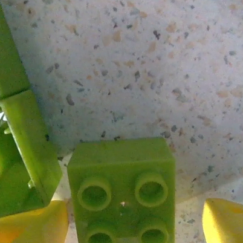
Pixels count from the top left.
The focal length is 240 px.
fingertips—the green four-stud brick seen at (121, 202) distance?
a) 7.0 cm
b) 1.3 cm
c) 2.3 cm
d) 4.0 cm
c)

